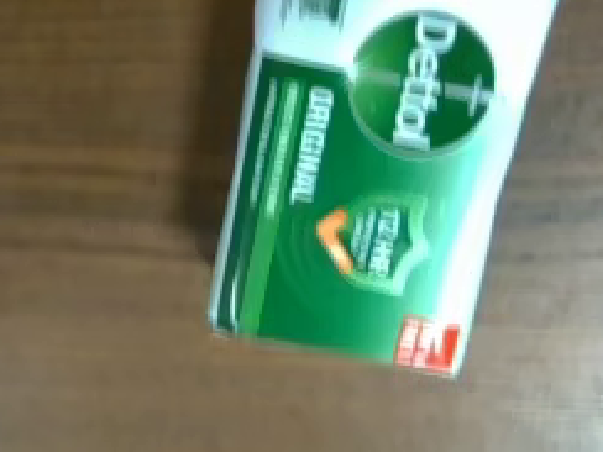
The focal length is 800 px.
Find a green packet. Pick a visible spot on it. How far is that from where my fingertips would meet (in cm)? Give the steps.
Where the fingertips would meet: pixel (226, 418), depth ≈ 9.5 cm
Green packet: pixel (401, 25), depth ≈ 15.3 cm
Forward = object depth - fingertip depth = 15.3 - 9.5 = 5.8 cm
Right of the fingertips ≈ 3.3 cm
Down from the fingertips ≈ -5.4 cm
Distance = √(forward² + right² + down²) = √(5.8² + 3.3² + (-5.4)²) = 8.6 cm
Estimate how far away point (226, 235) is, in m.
0.17
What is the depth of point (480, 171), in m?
0.16
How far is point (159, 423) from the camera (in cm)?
21.4
